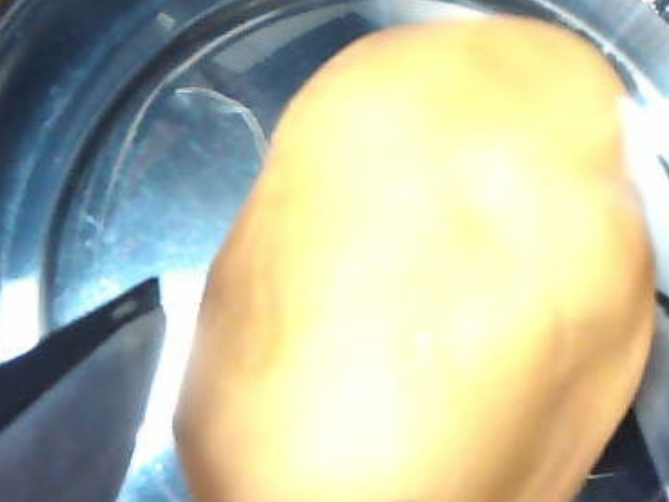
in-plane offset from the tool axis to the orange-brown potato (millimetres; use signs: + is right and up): +4, +24
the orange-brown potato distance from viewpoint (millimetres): 94
